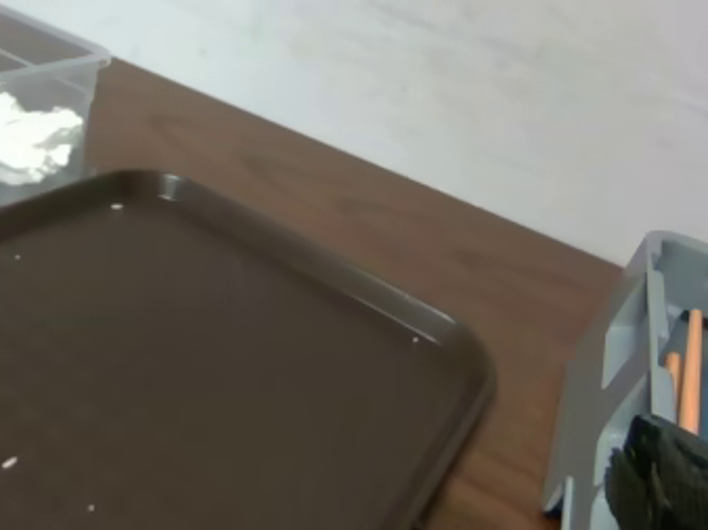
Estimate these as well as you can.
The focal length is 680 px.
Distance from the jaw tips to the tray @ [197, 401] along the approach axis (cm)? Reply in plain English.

The forward offset of the tray @ [197, 401] from the gripper's fingertips along the gripper's axis is 20 cm.

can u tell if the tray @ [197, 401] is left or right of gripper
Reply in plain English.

The side of the gripper that the tray @ [197, 401] is on is the left.

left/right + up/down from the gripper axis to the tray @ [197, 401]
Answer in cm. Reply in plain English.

Aligning the claw with the tray @ [197, 401] in the gripper's frame takes 4 cm left and 15 cm down.

